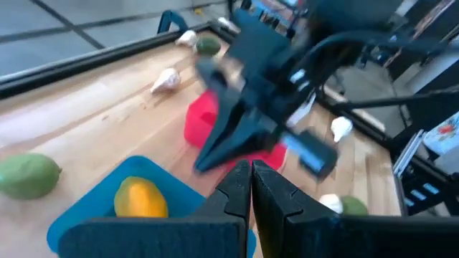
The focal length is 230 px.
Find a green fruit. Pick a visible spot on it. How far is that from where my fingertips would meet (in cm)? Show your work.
Where the fingertips would meet: at (252, 171), depth ≈ 11.0 cm
Green fruit: at (29, 170), depth ≈ 25.1 cm
Forward = object depth − fingertip depth = 25.1 − 11.0 = 14.1 cm
Right of the fingertips ≈ -23.0 cm
Down from the fingertips ≈ 2.5 cm
Distance = √(forward² + right² + down²) = √(14.1² + (-23.0)² + 2.5²) = 27.1 cm
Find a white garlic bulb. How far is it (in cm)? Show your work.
Location: (187, 39)
Edge pixels: (182, 45), (195, 33)
Size in pixels = √((195 − 182)² + (45 − 33)²) = 18 px
Actual size ≈ 4.8 cm
Distance = focal length × actual size / size in pixels = 230 × 4.8 / 18 = 61.3 cm
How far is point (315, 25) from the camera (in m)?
0.204
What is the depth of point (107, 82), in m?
0.440
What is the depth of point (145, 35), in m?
2.297
